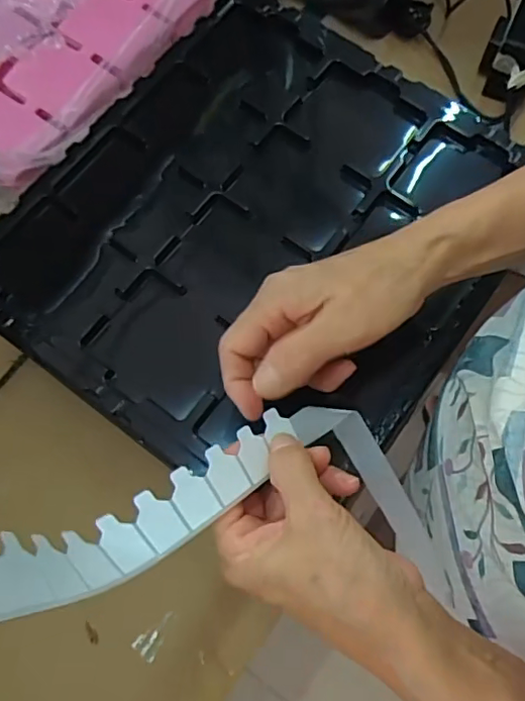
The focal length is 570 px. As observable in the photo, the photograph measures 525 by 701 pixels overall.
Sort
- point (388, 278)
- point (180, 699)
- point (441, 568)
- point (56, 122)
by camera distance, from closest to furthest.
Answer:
point (388, 278) < point (441, 568) < point (180, 699) < point (56, 122)

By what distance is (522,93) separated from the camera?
0.572 meters

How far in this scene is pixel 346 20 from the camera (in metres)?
0.646

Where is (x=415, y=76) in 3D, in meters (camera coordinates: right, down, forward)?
(0.176, -0.314, 0.654)

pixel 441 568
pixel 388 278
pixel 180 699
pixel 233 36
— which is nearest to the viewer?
pixel 388 278

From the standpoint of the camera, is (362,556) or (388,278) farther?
(388,278)

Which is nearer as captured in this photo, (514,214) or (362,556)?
(362,556)

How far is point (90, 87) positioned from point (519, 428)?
502mm

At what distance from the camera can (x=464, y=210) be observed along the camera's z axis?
313mm

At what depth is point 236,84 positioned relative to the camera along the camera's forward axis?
489 millimetres

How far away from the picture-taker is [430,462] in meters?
0.403

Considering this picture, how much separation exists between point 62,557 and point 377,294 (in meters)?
0.190

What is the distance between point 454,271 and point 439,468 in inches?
5.46

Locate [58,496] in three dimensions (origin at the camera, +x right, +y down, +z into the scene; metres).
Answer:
(-0.173, 0.124, 0.486)

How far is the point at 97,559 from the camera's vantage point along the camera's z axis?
23.8 centimetres

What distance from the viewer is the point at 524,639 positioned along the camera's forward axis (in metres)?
0.318

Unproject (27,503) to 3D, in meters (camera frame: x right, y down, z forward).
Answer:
(-0.197, 0.129, 0.482)

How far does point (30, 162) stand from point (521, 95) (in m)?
0.481

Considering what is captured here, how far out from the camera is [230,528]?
0.281 m

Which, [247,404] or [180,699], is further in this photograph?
[180,699]

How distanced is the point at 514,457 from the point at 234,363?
0.494 feet

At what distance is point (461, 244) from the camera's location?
31.0 centimetres

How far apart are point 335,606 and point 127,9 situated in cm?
62.1
